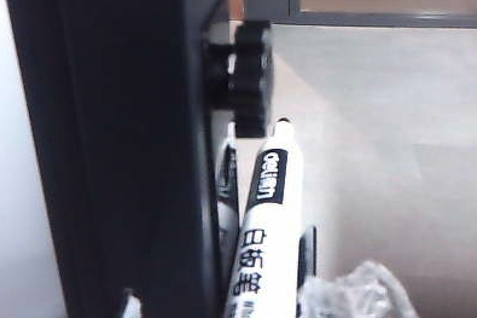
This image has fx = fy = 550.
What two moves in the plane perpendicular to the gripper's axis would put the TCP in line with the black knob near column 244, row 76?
Move 0.4 cm right and 3.4 cm up.

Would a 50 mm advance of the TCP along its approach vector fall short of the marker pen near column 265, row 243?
Nope

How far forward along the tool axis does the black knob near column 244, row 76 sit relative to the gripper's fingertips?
1.7 cm ahead.

